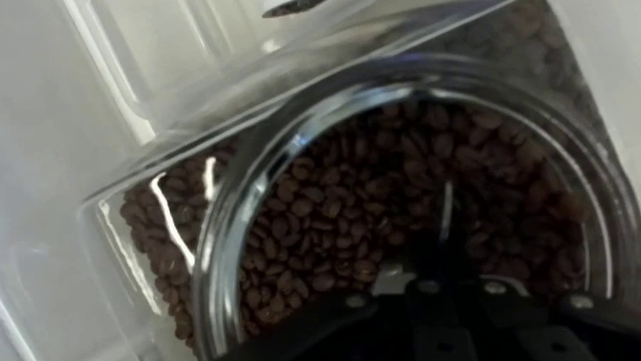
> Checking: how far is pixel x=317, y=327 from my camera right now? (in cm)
Close to 10.8 cm.
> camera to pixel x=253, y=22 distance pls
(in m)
Somewhere near 0.344 m.
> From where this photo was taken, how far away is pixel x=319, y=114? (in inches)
It's about 5.1 in away.
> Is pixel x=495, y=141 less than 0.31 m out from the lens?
yes
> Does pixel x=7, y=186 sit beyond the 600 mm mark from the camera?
no
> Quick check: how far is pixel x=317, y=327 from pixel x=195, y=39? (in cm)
Roughly 24.3 cm in a straight line.
